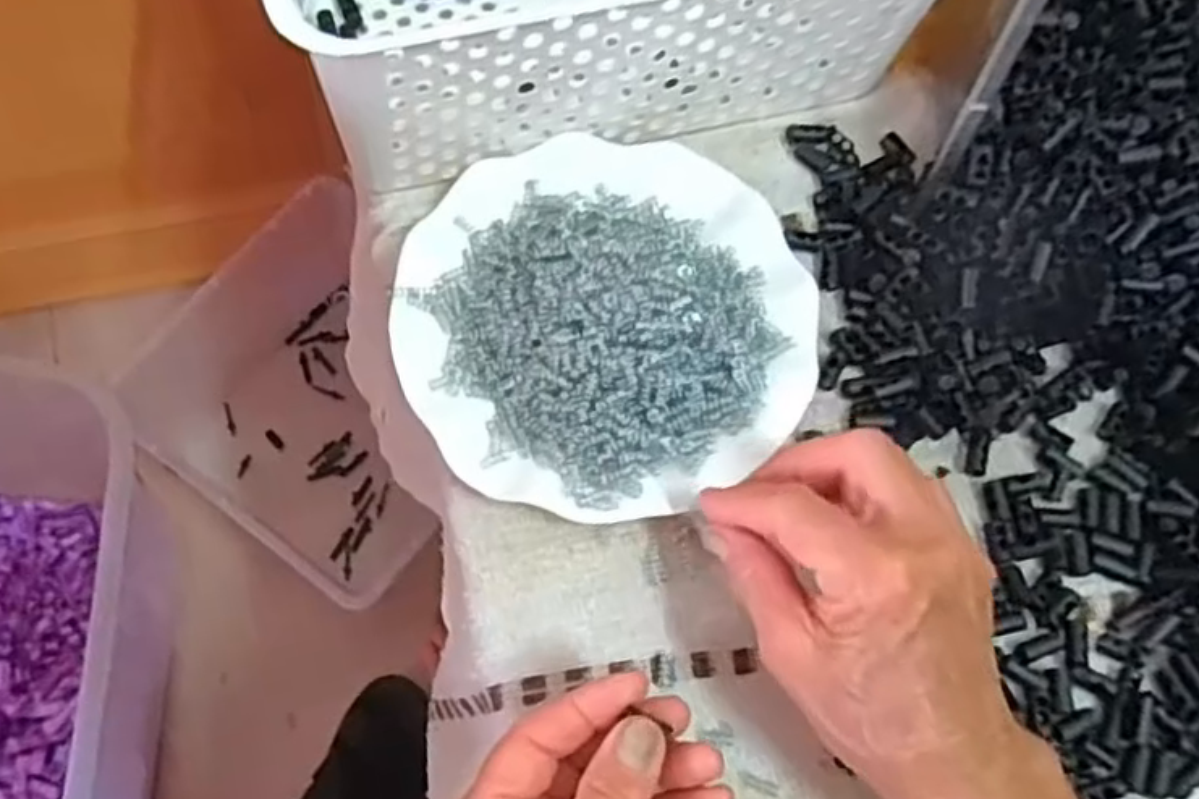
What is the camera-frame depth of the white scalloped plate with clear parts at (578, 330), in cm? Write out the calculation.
Opposite edges: (390, 330), (819, 330)
True size across the view ≈ 18.9 cm
Size in the image = 819 - 390 = 429 px
Focal length ≈ 970 px
Depth = focal length * true size / size in the image = 970 * 18.9 / 429 = 42.7 cm
